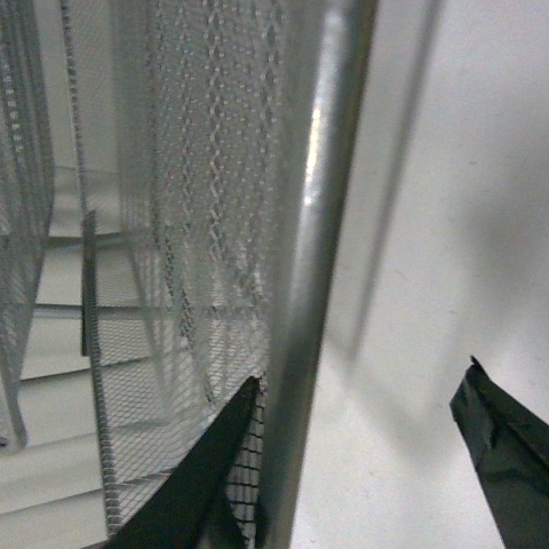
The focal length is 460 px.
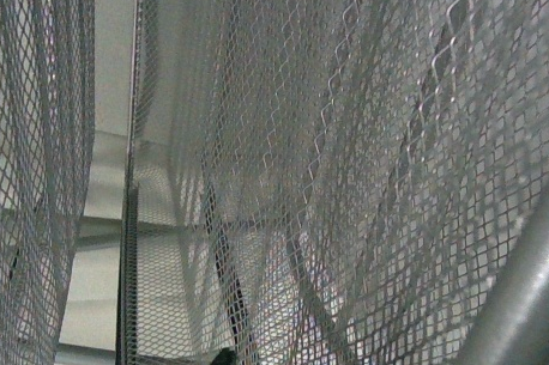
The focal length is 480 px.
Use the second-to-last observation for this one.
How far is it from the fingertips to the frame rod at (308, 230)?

4.2 centimetres.

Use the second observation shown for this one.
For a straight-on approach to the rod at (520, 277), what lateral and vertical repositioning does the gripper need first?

Right by 2.8 centimetres / up by 2.8 centimetres.

